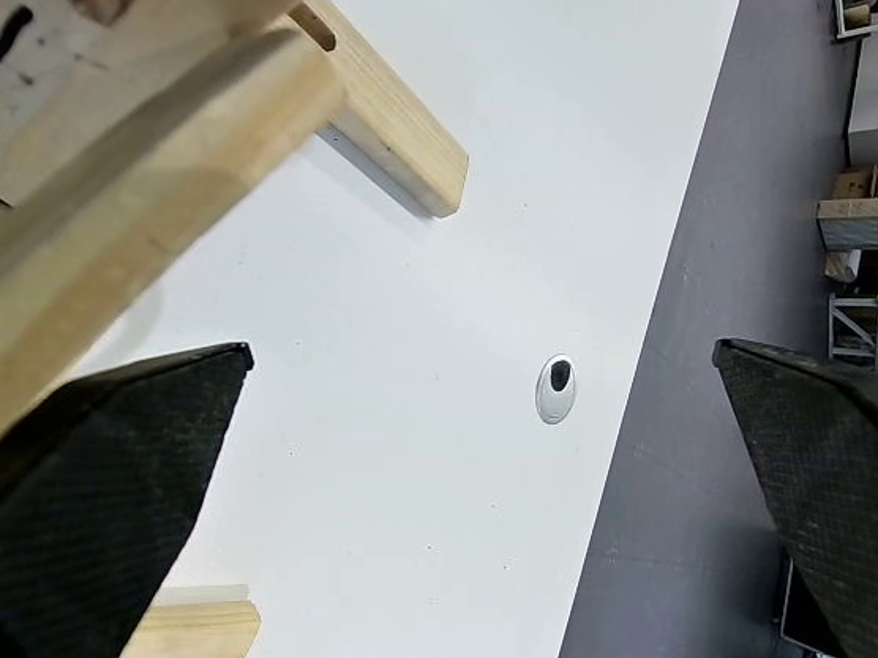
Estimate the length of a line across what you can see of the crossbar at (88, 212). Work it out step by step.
Physical span ~ 1.9 cm
Edge pixels: (52, 175), (153, 279)
Span in pixels = sqrt((153 - 52)**2 + (279 - 175)**2) = 145 px
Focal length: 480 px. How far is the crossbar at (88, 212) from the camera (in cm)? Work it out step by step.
Depth = focal length * physical span / span in pixels = 480 * 1.9 / 145 = 6.3 cm
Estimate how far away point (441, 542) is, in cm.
31.3
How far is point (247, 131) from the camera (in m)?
0.062
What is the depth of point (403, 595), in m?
0.293
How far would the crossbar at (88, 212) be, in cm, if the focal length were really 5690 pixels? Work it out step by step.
Depth = focal length * physical span / span in pixels = 5690 * 1.9 / 145 = 74.6 cm
